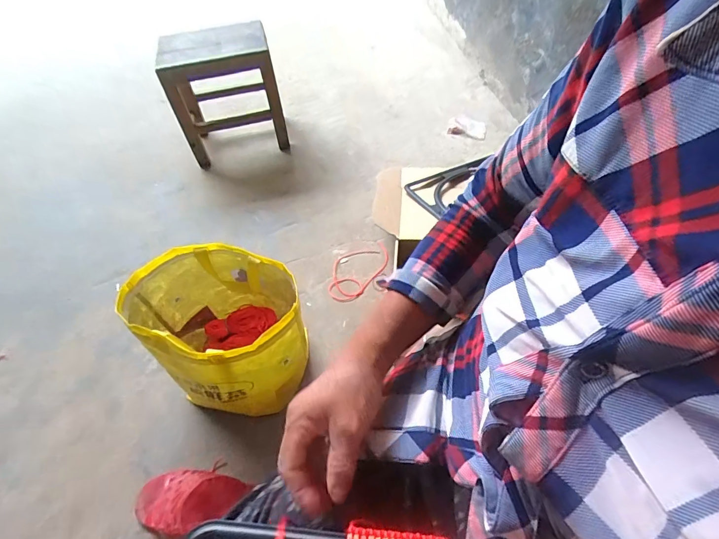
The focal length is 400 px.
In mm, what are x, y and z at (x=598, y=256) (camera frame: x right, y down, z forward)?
(139, -8, 230)

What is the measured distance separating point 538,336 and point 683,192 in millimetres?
109

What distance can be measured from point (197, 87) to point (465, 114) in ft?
2.536

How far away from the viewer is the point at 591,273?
9.18 inches

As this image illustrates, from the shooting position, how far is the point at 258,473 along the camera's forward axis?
2.254ft

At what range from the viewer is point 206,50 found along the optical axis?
98.1 centimetres

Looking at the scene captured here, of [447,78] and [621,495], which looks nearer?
[621,495]

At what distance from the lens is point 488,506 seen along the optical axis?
0.276 metres

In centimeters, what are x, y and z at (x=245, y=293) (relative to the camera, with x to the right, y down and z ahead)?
(-23.3, 5.0, 80.9)

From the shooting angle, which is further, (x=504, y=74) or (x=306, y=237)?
(x=504, y=74)

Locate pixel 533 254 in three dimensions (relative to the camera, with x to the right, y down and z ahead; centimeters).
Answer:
(12.0, -1.0, 27.3)

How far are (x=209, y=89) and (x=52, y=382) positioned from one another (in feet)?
2.694

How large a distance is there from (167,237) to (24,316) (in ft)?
1.114

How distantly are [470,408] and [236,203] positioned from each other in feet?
2.901

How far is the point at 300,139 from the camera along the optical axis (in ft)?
3.962

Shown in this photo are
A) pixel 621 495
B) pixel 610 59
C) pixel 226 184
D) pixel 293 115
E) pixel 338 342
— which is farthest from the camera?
pixel 293 115

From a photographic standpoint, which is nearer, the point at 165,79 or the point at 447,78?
the point at 165,79

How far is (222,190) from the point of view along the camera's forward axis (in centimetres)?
108.0

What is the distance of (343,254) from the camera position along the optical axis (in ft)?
3.126

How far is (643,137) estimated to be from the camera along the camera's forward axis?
0.693ft

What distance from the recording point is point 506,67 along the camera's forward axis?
1.152 metres

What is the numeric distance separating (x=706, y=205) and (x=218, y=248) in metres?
0.638

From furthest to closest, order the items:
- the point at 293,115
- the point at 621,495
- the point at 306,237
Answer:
1. the point at 293,115
2. the point at 306,237
3. the point at 621,495
